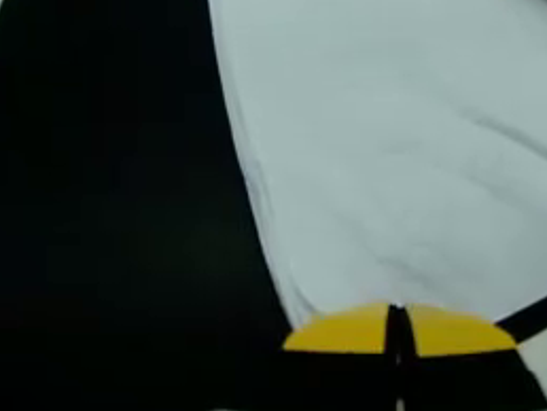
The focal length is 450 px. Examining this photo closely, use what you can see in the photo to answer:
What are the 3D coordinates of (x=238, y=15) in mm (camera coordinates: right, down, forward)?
(-18, -83, 188)

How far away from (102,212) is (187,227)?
1.13 inches

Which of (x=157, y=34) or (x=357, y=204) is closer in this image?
(x=357, y=204)

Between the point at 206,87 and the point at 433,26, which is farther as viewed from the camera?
the point at 433,26

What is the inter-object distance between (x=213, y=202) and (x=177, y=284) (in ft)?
0.099

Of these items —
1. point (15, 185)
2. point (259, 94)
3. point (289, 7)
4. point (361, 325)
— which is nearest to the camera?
point (361, 325)

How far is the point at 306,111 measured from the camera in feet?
0.534

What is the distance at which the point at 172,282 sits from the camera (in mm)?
131

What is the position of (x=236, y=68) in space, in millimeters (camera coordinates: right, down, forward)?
(-16, -53, 172)

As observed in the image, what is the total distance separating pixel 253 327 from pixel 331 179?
5.6 centimetres

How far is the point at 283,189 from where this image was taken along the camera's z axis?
0.147 meters

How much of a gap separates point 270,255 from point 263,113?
55mm

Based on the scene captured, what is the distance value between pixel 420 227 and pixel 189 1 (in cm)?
14.5

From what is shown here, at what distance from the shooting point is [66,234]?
0.135 metres

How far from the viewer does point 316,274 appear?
134 mm

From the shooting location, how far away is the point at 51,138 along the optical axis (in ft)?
0.491

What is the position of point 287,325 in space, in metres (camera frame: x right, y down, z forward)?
(0.003, 0.035, 0.128)

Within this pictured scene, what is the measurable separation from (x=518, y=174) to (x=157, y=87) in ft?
0.470

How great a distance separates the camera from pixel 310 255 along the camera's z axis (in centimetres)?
13.6

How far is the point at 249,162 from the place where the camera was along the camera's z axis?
0.151m

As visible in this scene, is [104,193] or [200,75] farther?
[200,75]

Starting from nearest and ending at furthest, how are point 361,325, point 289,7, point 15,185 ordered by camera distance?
1. point 361,325
2. point 15,185
3. point 289,7

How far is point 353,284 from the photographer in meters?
0.132
